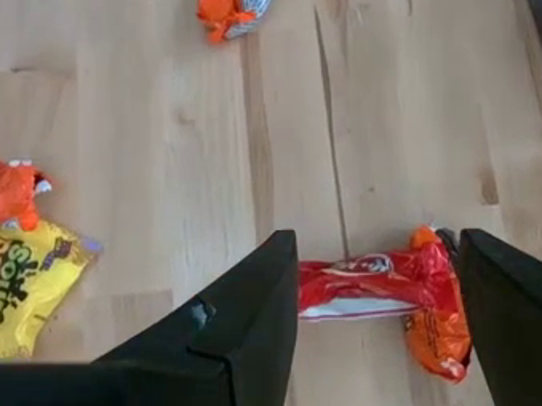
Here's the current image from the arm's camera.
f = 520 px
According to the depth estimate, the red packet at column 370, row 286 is 9 in from the camera.
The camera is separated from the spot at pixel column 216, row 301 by 3 in.
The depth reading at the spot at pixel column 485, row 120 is 11 in.
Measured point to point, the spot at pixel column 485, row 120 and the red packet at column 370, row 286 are 5 in apart.
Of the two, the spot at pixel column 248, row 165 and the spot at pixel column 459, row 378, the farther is the spot at pixel column 248, row 165.
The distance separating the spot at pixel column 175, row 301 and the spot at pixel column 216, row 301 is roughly 8 in.
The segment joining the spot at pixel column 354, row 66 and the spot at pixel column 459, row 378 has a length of 7 in.
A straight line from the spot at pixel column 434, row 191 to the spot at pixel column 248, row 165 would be 4 in long.
